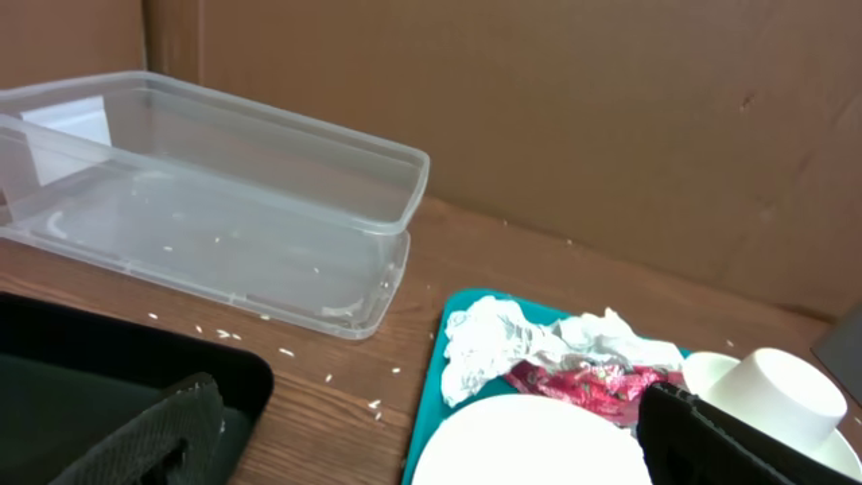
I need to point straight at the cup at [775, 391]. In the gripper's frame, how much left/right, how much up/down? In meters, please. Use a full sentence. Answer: The alignment correction needed for the cup at [775, 391] in the gripper's own frame is 0.227m to the right and 0.141m down.
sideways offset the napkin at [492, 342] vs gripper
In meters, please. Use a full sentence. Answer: The side-to-side move that centers the gripper on the napkin at [492, 342] is 0.048m to the right.
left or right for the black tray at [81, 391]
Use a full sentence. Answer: For alignment with the black tray at [81, 391], the direction of travel is left.
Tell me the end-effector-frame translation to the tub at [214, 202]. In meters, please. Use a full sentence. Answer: Using the gripper's own axes, the move from the fingertips to the tub at [214, 202] is 0.152m to the left, 0.036m down and 0.215m forward.
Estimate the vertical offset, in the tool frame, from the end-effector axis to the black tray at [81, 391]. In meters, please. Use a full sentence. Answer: For the arm to point straight at the black tray at [81, 391], its up/down shift in the gripper's own frame is 0.114m down.
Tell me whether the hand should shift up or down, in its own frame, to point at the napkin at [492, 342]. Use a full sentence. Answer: For pointing at the napkin at [492, 342], the required vertical shift in the gripper's frame is down.
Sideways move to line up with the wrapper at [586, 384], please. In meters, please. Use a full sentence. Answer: The off-center distance of the wrapper at [586, 384] from the gripper centerline is 0.117m to the right.
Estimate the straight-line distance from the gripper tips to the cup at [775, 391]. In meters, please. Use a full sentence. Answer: The straight-line distance between the gripper tips and the cup at [775, 391] is 0.303m.
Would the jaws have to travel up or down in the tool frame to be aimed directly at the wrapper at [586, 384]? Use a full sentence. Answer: In the gripper frame, the vertical direction toward the wrapper at [586, 384] is down.
